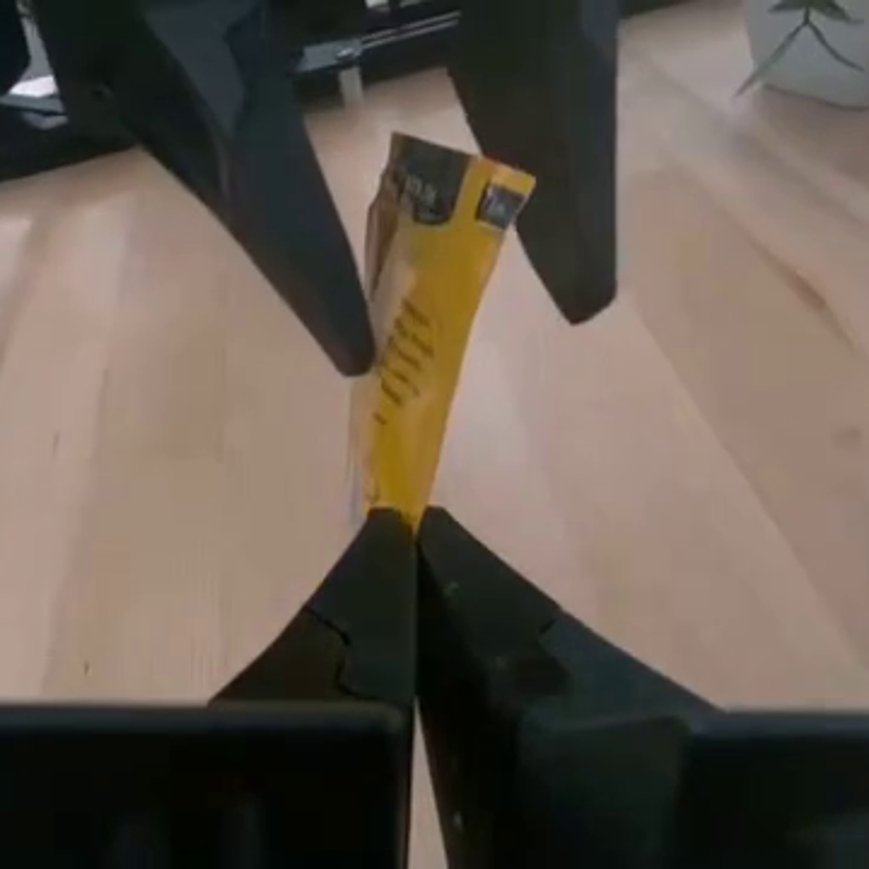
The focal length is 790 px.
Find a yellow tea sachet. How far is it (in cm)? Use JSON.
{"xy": [413, 315], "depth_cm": 10.6}
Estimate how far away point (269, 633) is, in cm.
19.9
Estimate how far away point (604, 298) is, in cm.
11.8
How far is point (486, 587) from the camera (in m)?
0.08
